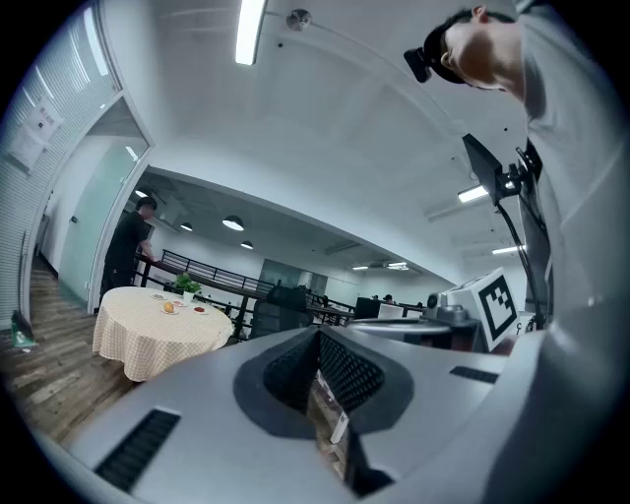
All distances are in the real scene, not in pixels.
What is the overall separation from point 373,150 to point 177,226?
8.138 metres

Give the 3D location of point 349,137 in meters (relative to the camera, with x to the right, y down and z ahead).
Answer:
(0.630, -2.031, 2.195)

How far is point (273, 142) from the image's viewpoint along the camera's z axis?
198.2 cm

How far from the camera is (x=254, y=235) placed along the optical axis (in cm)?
616.1

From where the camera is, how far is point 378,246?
2391 millimetres

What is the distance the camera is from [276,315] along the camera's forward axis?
3.851 feet

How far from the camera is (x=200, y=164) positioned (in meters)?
1.575

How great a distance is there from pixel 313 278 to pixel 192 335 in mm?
6454

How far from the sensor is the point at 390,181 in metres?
2.720

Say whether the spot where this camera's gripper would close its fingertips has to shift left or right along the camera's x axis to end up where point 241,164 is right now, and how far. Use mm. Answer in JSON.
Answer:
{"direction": "left", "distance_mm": 1025}

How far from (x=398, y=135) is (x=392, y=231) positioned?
5.622ft

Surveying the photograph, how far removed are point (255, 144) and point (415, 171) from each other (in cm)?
294.2

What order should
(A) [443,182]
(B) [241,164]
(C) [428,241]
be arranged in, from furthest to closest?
(C) [428,241]
(A) [443,182]
(B) [241,164]

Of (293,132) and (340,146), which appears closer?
(293,132)

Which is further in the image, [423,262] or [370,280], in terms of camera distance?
[370,280]

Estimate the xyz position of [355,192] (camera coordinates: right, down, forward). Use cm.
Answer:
(70.7, -101.7, 236.9)

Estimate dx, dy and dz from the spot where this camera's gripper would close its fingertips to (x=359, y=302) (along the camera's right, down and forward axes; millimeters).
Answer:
(501, 514, 1460)

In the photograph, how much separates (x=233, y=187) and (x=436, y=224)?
14.966 feet

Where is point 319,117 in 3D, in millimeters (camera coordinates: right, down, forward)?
(86, -2247, 1967)

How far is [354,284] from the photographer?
7.283 metres

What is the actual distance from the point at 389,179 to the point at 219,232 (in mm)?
7093

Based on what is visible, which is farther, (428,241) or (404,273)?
(404,273)

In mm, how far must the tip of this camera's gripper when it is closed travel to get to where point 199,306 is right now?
1570

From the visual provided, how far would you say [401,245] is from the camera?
2.611 meters

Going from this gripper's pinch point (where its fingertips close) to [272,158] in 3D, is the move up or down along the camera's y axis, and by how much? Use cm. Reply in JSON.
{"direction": "up", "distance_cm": 144.0}

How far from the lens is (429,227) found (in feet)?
10.182

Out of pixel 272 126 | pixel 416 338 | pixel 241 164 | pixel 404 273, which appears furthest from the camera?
pixel 404 273
